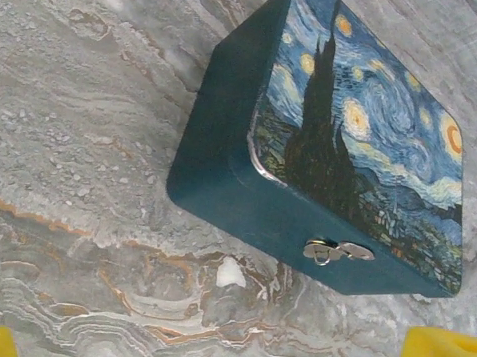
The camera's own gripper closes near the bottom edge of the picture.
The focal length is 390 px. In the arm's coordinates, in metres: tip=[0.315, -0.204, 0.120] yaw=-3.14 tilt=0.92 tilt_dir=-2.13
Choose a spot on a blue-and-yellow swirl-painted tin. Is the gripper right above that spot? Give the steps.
Blue-and-yellow swirl-painted tin: pixel (347, 131)
Spot straight below the gripper: (73, 335)
Error right in the picture ≈ 0.103 m
Error up in the picture ≈ 0.097 m
Picture right, in the arm's axes = (cos(yaw), sin(yaw)) = (cos(-3.14), sin(-3.14)) = (-1.000, -0.002)
Picture up, in the arm's axes = (-sin(yaw), cos(yaw)) = (0.002, -1.000)
Move = error right × picture right + error up × picture up = 0.103 × (-1.000, -0.002) + 0.097 × (0.002, -1.000) = (-0.103, -0.097) m
Target = tip + move = (0.315, -0.204) + (-0.103, -0.097) = (0.212, -0.301) m
Length of the move = √((-0.103)² + (-0.097)²) = 0.141 m
Lined up (within 0.02 m)? 0.141 ≥ 0.02, so no
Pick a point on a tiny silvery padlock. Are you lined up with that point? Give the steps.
Tiny silvery padlock: pixel (337, 252)
Spot straight below the gripper: (73, 335)
Error right in the picture ≈ 0.116 m
Error up in the picture ≈ 0.041 m
Picture right, in the arm's axes = (cos(yaw), sin(yaw)) = (cos(-3.14), sin(-3.14)) = (-1.000, -0.002)
Picture up, in the arm's axes = (-sin(yaw), cos(yaw)) = (0.002, -1.000)
Move = error right × picture right + error up × picture up = 0.116 × (-1.000, -0.002) + 0.041 × (0.002, -1.000) = (-0.116, -0.041) m
Target = tip + move = (0.315, -0.204) + (-0.116, -0.041) = (0.199, -0.245) m
Length of the move = √((-0.116)² + (-0.041)²) = 0.123 m
Lined up (within 0.02 m)? 0.123 ≥ 0.02, so no
